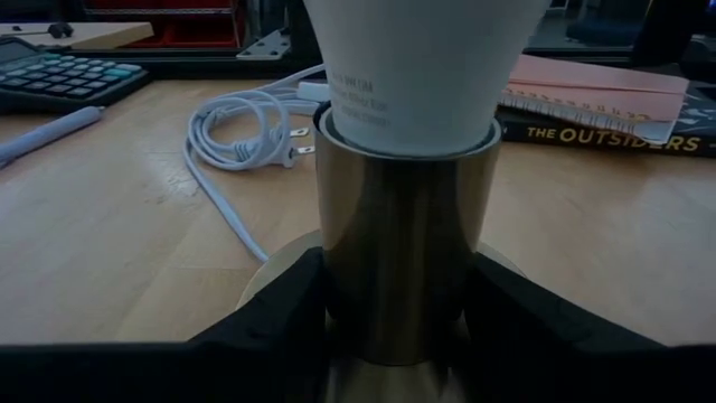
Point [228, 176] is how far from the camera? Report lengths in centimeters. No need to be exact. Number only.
21
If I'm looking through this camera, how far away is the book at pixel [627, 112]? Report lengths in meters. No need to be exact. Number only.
0.22
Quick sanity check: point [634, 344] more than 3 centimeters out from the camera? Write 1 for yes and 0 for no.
1
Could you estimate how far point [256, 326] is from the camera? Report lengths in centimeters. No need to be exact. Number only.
6
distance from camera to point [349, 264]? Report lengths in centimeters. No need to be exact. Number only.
8
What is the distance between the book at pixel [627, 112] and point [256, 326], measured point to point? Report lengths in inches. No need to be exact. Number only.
10
